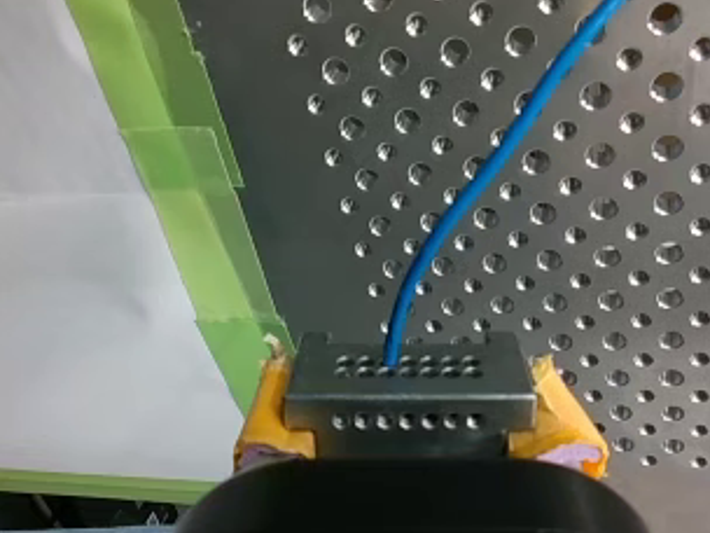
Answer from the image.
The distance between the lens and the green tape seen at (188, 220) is 295 mm.
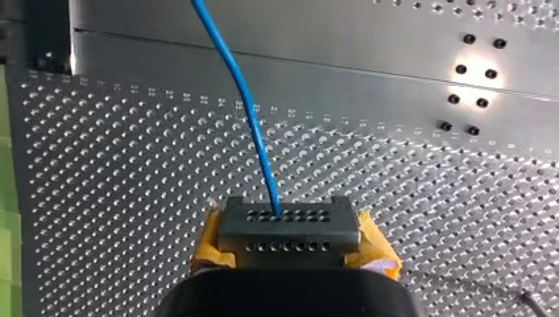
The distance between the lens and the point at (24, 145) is 487 mm.
